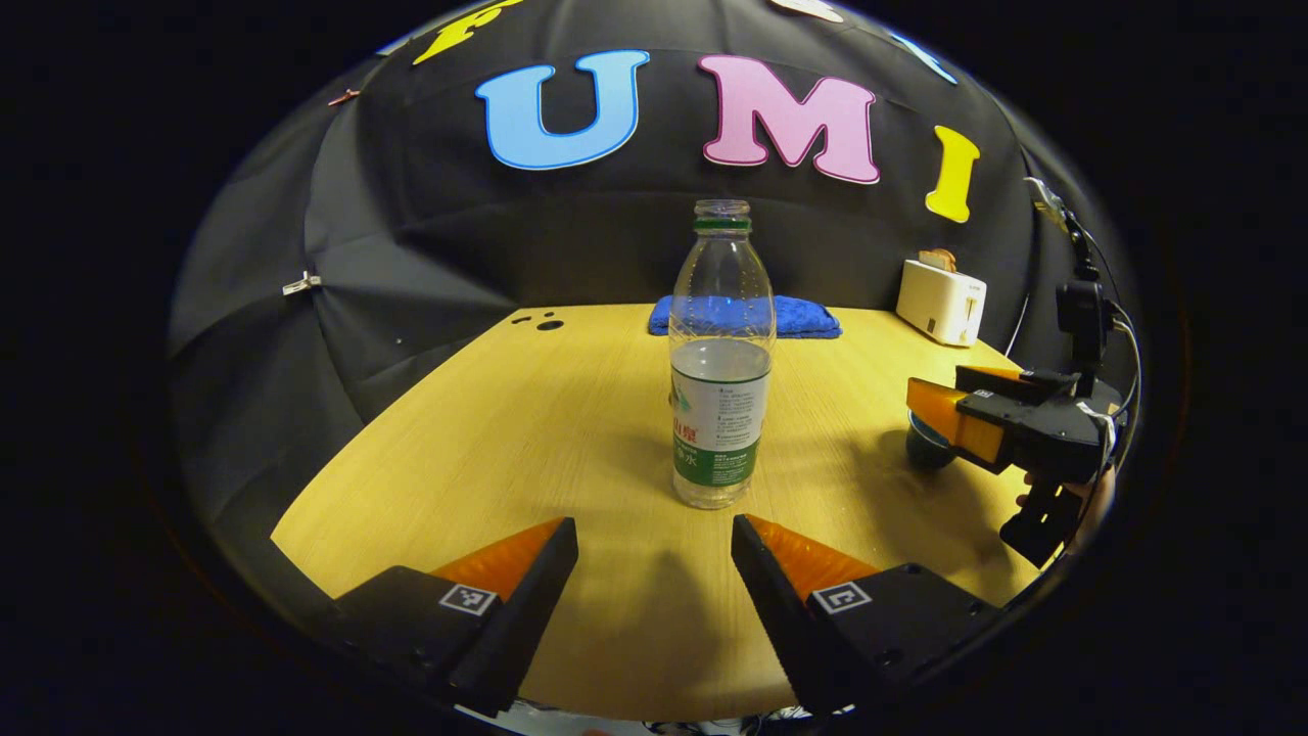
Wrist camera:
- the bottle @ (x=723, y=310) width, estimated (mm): 53
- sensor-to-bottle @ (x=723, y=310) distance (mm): 149
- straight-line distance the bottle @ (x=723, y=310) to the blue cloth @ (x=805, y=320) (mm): 415
